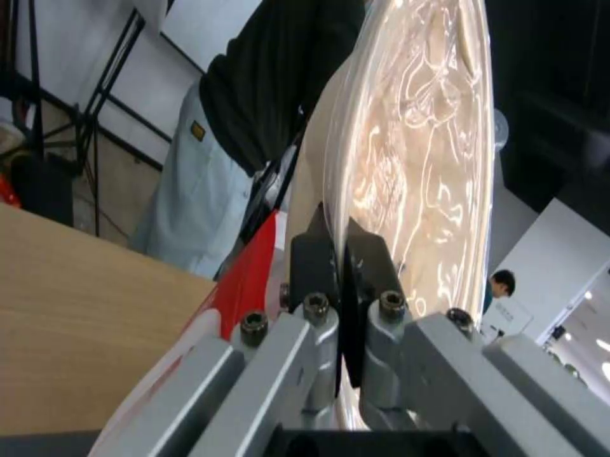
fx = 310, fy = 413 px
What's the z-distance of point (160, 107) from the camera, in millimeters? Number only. 2421
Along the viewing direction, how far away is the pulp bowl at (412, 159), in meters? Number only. 0.18
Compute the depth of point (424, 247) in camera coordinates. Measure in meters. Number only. 0.19
